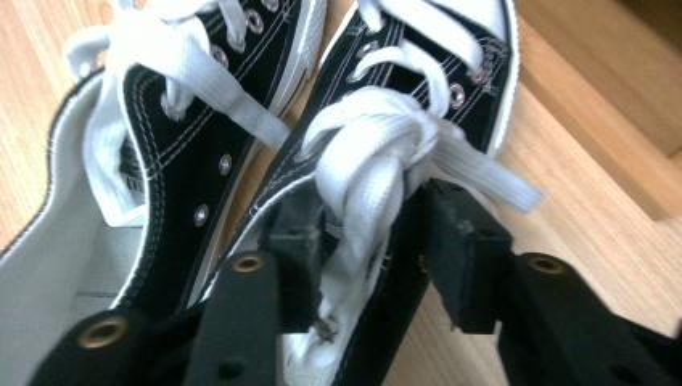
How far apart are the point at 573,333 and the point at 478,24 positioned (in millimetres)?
131

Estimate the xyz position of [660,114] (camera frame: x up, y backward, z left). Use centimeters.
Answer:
(4.0, -17.7, -16.3)

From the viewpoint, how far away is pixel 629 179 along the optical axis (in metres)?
0.167

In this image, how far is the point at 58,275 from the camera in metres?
0.139

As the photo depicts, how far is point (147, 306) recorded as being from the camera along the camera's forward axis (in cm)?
11.1

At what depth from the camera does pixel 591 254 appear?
162 mm

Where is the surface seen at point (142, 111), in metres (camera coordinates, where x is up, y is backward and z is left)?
(0.022, -0.096, 0.055)

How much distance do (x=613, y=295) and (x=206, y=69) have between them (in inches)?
7.44

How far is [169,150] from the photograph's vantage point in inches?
4.14

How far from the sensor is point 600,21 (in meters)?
0.197

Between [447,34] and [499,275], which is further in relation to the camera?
[447,34]

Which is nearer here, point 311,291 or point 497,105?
point 311,291

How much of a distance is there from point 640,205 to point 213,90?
0.197 metres

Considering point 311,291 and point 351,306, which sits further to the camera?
point 351,306

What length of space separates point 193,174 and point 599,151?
18.8 cm

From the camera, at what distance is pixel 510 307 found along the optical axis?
69mm

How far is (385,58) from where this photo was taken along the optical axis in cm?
12.7

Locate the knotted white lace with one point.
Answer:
(386, 151)
